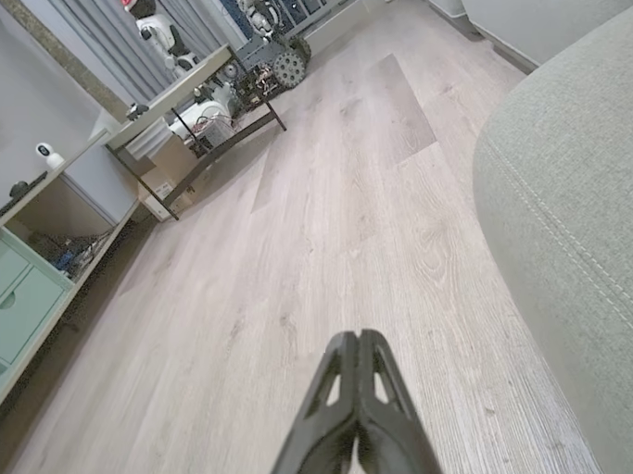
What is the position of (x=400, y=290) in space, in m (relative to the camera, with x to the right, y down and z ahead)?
(0.169, 0.108, 0.909)

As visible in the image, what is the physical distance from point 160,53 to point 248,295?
2.50 metres

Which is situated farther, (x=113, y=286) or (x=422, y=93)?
(x=113, y=286)

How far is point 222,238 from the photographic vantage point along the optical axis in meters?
1.80

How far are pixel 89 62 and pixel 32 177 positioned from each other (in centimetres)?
118.7

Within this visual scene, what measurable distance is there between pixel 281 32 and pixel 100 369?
2490mm

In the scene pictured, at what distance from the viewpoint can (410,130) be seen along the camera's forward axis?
148.2 centimetres

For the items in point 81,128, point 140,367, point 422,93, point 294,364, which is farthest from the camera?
point 81,128

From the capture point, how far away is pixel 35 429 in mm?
1538

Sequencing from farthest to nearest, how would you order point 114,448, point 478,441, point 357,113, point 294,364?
1. point 357,113
2. point 114,448
3. point 294,364
4. point 478,441

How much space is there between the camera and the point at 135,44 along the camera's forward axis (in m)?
3.45

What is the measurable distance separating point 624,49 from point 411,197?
0.79 metres

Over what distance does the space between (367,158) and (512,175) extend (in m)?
1.16

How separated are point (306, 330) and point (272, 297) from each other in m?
0.23

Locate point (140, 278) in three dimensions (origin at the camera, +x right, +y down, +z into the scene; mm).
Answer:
(-760, 186, 2074)

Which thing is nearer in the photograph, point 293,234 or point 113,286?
point 293,234

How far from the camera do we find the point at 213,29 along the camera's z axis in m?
3.53

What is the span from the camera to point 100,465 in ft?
3.69

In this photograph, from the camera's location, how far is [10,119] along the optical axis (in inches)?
97.98

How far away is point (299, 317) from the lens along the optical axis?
3.492 ft

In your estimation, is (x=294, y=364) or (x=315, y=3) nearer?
(x=294, y=364)

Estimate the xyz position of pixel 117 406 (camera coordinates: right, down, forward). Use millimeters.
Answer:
(-550, 475, 1298)

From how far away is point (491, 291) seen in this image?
759 mm
